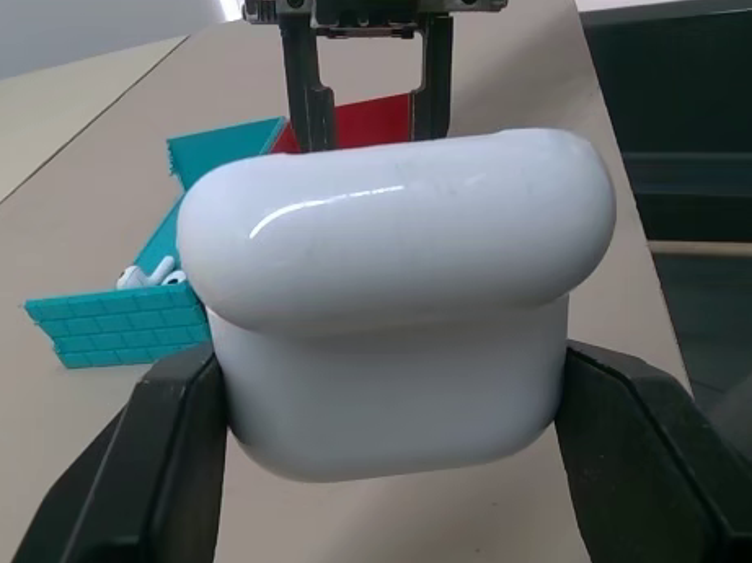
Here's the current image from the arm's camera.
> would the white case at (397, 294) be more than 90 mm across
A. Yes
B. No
B.
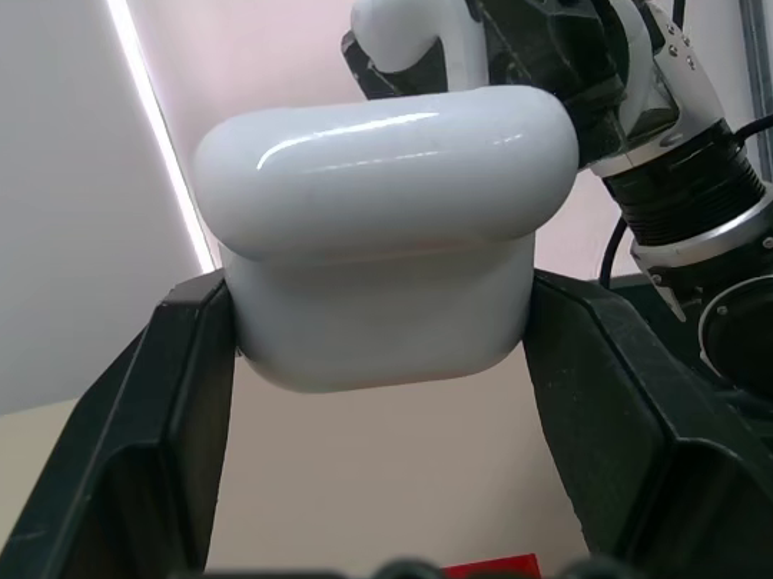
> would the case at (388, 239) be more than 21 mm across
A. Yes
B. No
A.
